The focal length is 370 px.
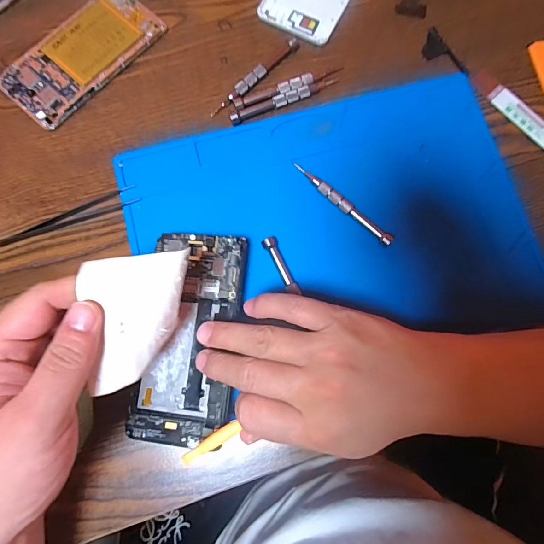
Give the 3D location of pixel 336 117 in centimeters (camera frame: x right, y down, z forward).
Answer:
(5.8, -13.8, 31.3)

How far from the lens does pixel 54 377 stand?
0.197 metres

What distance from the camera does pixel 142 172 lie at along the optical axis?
1.031 feet

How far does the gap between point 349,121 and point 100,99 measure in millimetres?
221

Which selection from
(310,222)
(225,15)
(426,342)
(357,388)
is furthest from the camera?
(225,15)

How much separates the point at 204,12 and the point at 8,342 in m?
0.320

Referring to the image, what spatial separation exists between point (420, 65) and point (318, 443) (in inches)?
12.84

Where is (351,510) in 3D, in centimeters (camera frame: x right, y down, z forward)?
(7.6, 22.0, 36.2)

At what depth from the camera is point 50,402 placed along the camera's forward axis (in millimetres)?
193

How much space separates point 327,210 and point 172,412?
0.190 meters

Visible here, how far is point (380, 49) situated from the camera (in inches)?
12.74

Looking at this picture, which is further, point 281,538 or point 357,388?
point 281,538

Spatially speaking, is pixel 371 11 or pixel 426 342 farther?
pixel 371 11

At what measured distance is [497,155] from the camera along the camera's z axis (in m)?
0.304

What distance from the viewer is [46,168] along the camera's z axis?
0.320 m

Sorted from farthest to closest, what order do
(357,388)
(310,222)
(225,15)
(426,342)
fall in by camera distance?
(225,15)
(310,222)
(426,342)
(357,388)

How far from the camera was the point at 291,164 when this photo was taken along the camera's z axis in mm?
306

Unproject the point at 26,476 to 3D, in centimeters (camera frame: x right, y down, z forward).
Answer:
(-11.3, 9.4, 19.0)

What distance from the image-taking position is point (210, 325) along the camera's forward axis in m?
0.259

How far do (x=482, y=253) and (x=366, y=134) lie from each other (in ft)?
0.461

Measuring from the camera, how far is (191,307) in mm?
286

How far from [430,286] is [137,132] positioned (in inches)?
11.01

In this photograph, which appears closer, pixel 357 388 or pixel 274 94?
pixel 357 388
